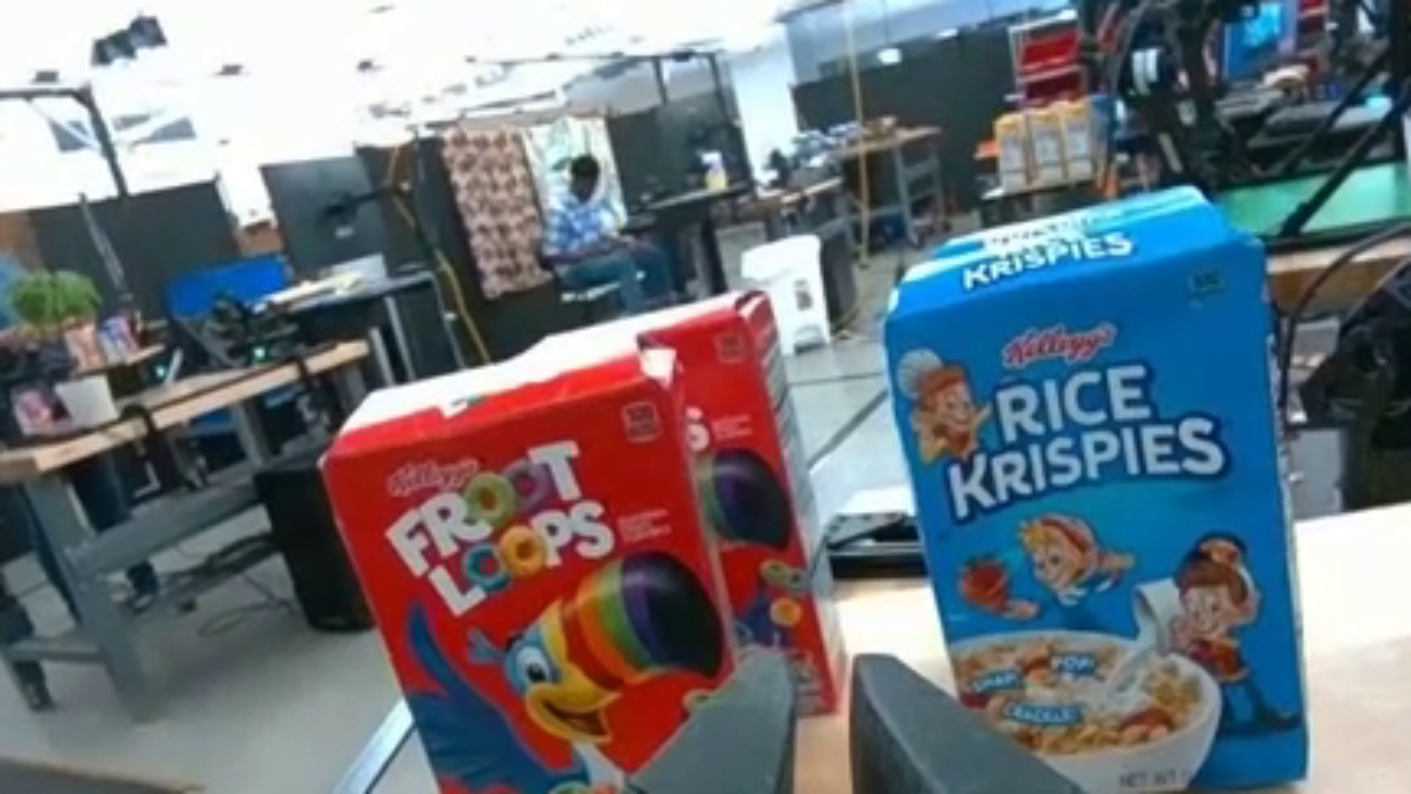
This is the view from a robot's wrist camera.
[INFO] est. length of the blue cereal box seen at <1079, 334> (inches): 5.0
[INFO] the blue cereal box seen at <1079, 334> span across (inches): 2.8
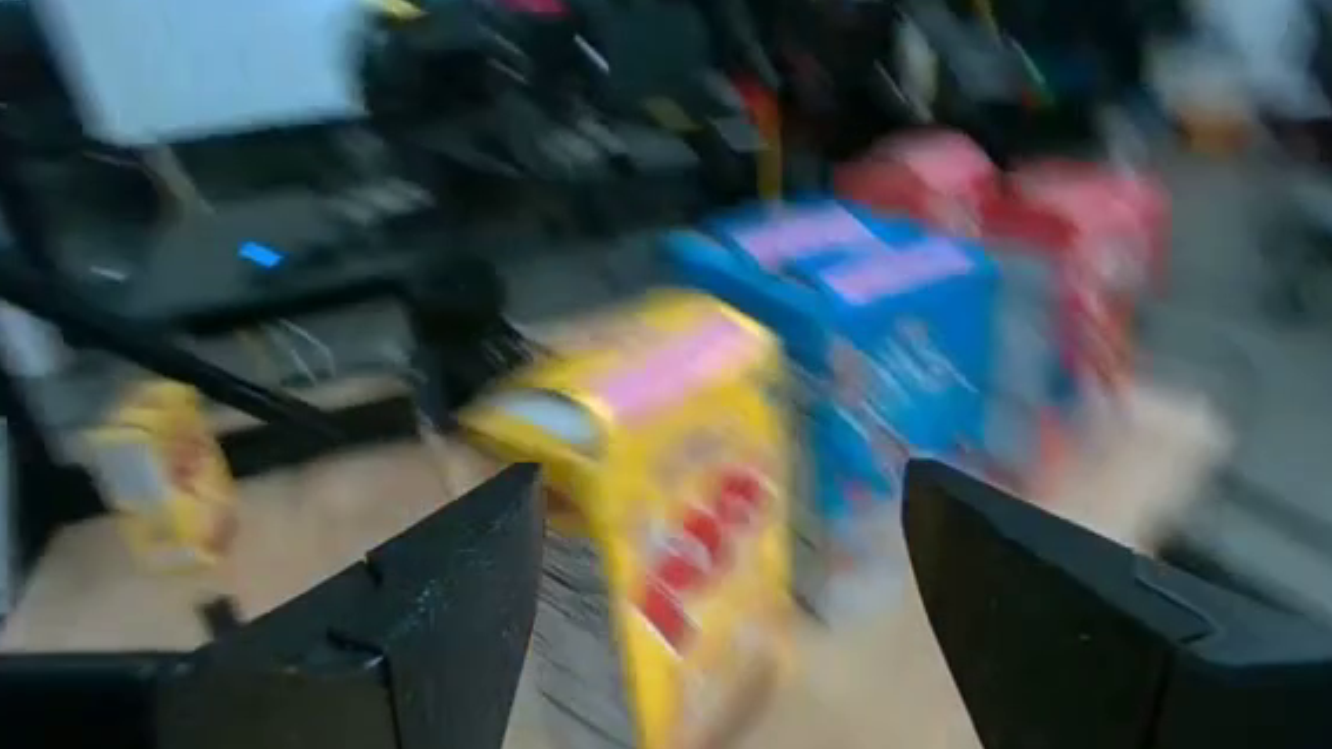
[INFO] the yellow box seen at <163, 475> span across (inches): 3.7
